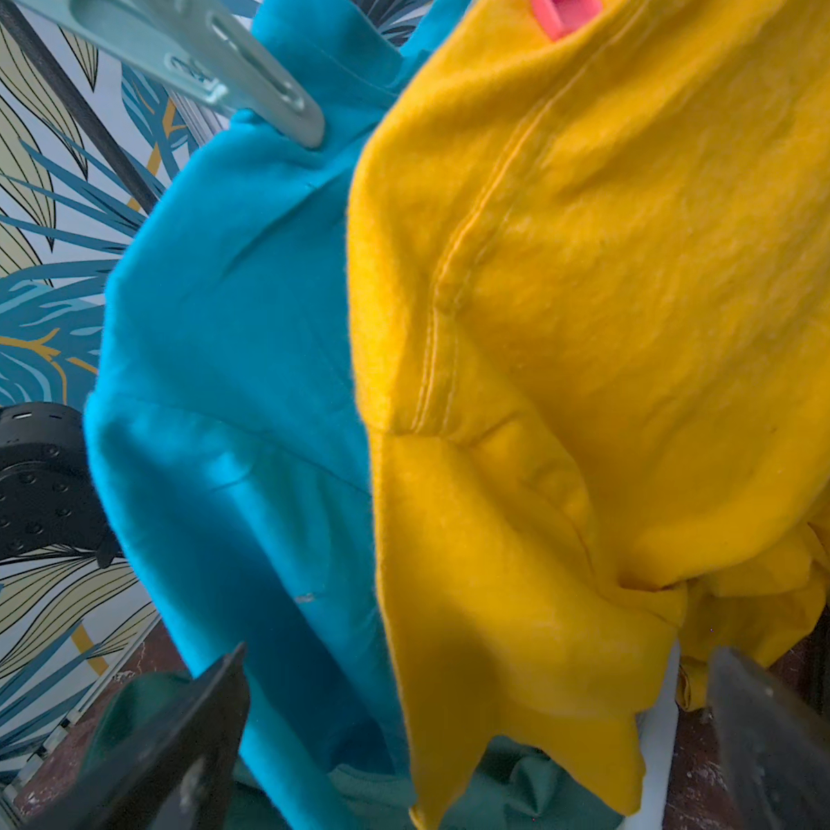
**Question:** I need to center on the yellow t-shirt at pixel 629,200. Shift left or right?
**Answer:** Right.

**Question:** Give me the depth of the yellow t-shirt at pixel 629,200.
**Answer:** 12.7 cm.

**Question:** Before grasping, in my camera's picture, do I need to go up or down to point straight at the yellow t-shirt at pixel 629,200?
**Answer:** Up.

